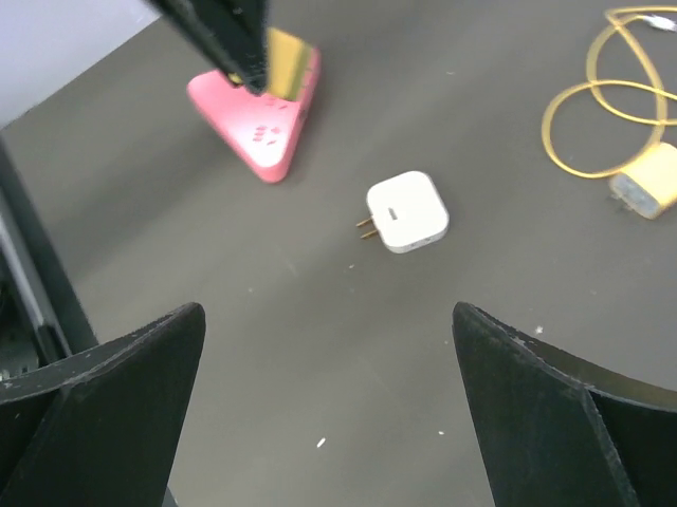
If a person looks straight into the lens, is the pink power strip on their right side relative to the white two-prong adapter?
Yes.
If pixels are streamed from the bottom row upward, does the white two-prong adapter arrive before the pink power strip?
Yes.
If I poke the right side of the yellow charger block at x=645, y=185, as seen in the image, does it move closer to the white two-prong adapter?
Yes.
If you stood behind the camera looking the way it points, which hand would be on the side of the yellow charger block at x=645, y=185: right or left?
Right.
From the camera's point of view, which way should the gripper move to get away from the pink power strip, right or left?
Right.
